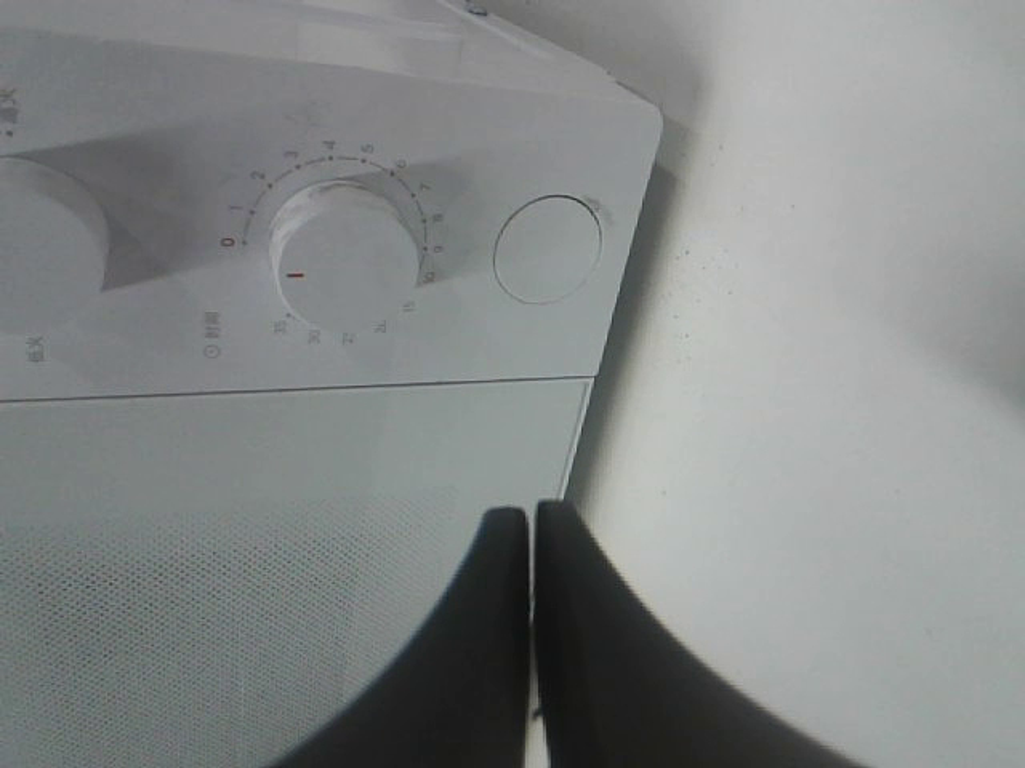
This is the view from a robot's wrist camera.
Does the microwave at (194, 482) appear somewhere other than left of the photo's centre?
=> no
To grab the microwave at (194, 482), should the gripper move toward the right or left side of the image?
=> left
